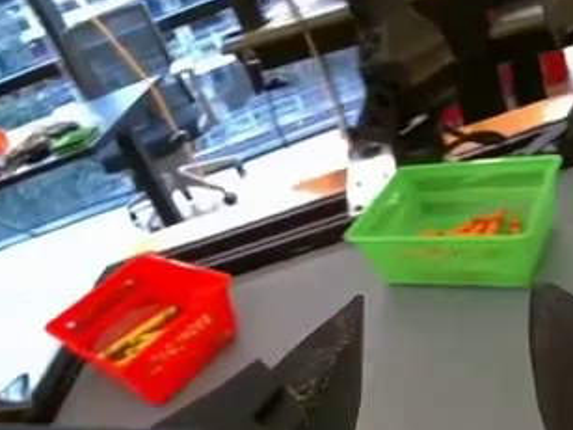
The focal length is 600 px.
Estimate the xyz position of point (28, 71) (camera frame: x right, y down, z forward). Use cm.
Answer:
(-129.6, -73.4, 330.0)

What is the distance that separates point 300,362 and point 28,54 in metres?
3.538

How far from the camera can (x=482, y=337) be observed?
1.325 ft

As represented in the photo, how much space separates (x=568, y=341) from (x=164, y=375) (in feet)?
1.454

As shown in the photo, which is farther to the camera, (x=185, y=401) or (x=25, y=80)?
(x=25, y=80)

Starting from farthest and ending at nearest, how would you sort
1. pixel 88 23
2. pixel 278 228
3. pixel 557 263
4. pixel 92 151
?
pixel 88 23, pixel 92 151, pixel 278 228, pixel 557 263

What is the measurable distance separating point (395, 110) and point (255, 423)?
499 mm

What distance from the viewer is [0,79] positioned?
3321 mm

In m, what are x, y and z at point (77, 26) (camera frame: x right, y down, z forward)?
(-1.025, -0.939, 3.185)

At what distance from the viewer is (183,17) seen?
3153 mm

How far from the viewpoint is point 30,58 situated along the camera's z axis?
327.5cm

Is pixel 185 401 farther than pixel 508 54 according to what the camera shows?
No

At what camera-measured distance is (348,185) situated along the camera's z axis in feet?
2.179

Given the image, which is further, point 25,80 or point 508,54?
point 25,80

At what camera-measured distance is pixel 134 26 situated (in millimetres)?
3174

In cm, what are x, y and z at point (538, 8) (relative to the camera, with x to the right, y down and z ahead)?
(35.0, -28.8, 79.1)

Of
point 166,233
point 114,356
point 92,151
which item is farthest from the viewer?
point 92,151

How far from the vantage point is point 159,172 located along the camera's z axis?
2.343 m

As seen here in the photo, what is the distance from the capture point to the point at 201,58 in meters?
3.242

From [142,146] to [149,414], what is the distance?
187.5 centimetres

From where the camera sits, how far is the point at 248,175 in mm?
3211

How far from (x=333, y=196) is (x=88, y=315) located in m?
0.270

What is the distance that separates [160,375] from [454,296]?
0.774 feet
